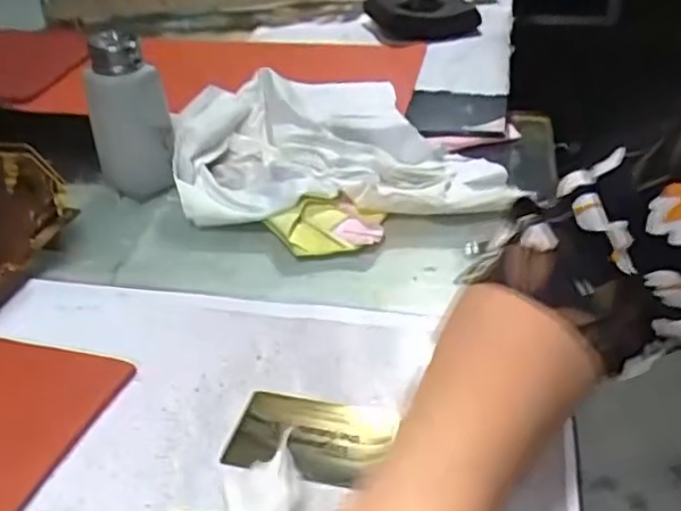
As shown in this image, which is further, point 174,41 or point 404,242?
point 174,41

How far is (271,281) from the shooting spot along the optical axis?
0.512 meters

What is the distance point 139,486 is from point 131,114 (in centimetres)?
32.4

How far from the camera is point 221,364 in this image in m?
0.435

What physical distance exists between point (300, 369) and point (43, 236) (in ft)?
0.799

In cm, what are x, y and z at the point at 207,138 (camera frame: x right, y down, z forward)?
(-11.9, -10.5, 64.4)

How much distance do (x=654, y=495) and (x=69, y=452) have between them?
3.731 feet

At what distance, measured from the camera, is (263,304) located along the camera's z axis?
19.14 inches

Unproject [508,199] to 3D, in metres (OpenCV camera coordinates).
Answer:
(0.129, -0.043, 0.545)

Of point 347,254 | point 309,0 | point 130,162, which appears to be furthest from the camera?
point 309,0

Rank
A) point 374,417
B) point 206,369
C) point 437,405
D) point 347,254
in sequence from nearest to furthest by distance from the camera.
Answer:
point 437,405
point 374,417
point 206,369
point 347,254

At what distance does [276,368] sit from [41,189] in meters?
0.237

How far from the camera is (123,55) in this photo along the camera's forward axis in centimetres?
57.6

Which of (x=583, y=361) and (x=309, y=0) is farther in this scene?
(x=309, y=0)

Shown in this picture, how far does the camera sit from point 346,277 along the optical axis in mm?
513

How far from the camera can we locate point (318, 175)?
1.896ft

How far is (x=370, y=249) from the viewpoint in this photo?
20.95 inches

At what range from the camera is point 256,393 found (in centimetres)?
41.3

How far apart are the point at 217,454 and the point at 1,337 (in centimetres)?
18.0

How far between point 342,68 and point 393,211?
371mm

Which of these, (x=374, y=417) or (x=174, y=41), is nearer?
(x=374, y=417)

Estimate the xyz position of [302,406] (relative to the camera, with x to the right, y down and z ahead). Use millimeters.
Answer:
(-21, 85, 400)

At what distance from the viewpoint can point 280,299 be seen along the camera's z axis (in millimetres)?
490
